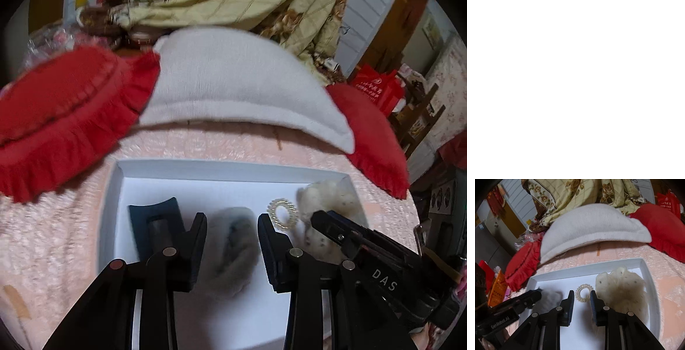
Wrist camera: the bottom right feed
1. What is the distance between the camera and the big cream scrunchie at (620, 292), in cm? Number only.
11.8
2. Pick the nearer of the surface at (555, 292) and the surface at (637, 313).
surface at (637, 313)
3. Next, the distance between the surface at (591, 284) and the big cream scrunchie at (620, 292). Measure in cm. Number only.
7.5
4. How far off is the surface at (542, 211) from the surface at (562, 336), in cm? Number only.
95.8
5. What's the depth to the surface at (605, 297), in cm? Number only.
12.6
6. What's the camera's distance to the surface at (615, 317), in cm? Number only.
6.3
